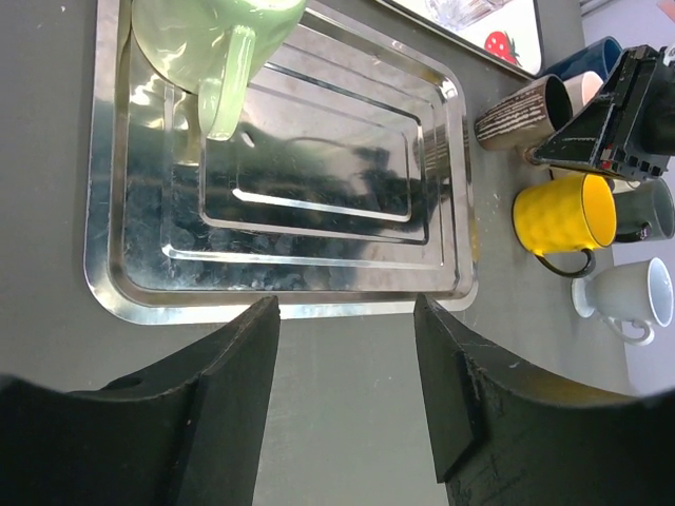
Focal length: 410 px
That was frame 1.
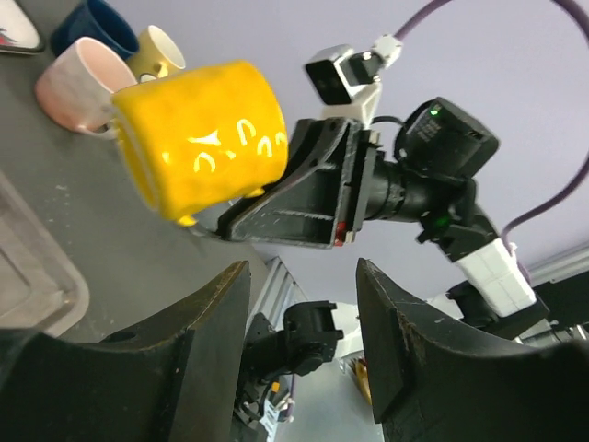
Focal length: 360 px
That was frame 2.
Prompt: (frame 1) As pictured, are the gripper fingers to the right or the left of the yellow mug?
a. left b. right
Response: a

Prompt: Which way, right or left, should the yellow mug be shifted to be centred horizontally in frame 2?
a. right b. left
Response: a

